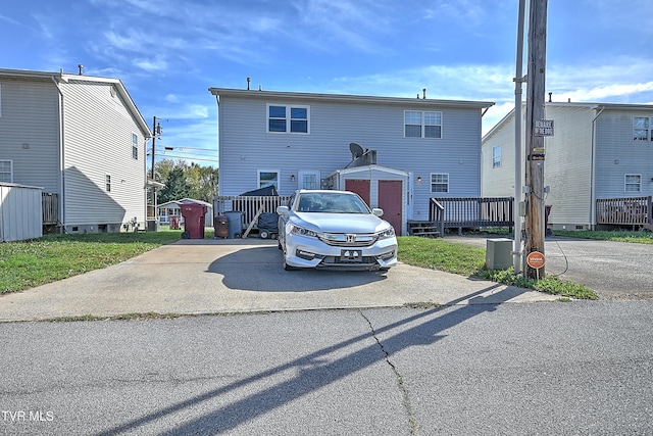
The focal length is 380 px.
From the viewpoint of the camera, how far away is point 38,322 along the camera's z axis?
4.09 m

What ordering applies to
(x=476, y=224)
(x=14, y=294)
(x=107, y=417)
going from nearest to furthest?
1. (x=107, y=417)
2. (x=14, y=294)
3. (x=476, y=224)

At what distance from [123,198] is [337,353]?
70.1 feet

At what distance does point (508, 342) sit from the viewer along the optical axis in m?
3.64

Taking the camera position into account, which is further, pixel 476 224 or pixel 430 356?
pixel 476 224

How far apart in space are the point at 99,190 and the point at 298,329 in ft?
58.3

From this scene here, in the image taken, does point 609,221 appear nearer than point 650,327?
No

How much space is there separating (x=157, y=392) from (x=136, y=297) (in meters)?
2.80

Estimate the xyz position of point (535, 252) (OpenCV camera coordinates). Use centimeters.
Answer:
(326, 54, 602)

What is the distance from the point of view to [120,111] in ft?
67.4

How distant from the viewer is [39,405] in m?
2.47

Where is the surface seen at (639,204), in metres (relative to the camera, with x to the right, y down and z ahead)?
(13.61, -0.58, 16.75)

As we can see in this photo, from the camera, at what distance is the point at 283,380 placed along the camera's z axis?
9.36 ft

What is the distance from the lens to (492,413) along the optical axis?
244cm

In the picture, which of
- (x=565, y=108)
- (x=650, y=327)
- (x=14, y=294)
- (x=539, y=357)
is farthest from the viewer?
(x=565, y=108)

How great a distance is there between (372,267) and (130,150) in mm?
20378

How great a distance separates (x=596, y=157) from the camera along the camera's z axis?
1986 centimetres

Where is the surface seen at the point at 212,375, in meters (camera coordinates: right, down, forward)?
(-0.86, 1.19, 2.92)

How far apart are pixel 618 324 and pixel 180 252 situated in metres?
8.61

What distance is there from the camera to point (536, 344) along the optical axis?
3574mm

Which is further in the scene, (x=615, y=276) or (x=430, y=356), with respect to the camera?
(x=615, y=276)

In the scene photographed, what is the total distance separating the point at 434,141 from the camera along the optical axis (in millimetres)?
18656

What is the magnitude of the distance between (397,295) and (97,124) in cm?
1790
